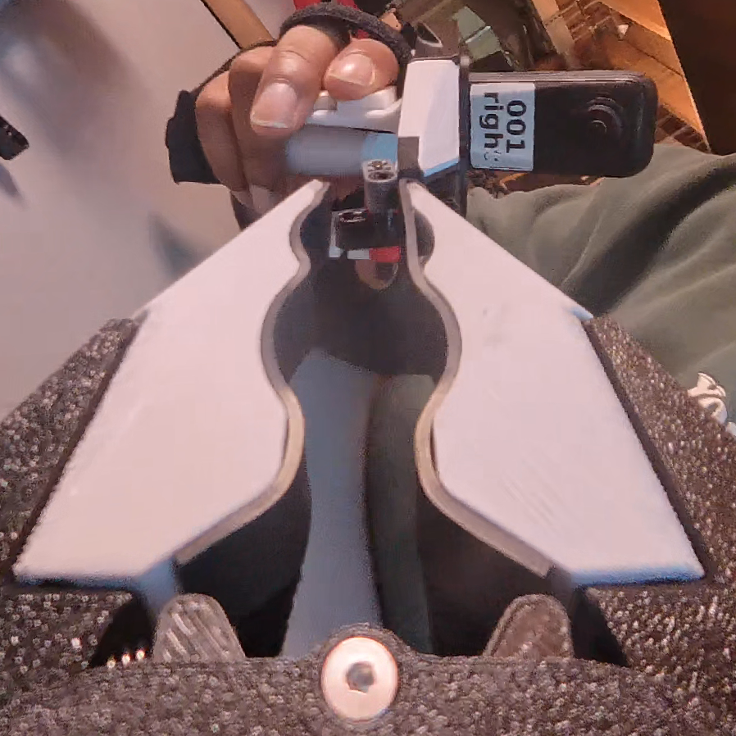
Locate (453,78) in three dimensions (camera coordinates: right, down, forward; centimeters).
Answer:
(2.7, -9.0, 19.0)

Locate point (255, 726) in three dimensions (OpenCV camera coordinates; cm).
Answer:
(-0.8, 2.6, 5.5)

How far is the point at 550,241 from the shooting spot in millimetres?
444

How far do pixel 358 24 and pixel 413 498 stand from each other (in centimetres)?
21.9

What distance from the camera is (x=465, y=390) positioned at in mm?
86

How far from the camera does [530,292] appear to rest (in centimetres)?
10.1

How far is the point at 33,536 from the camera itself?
7.1 cm

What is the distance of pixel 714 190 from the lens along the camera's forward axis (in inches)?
15.34

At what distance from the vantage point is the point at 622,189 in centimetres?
41.7

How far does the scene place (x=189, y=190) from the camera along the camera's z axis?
341mm

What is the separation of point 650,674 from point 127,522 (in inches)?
2.01

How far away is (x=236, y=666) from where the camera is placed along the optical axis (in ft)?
0.191

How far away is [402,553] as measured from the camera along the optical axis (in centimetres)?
31.7

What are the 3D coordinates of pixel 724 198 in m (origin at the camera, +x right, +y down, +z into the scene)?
(0.215, -0.104, 0.380)
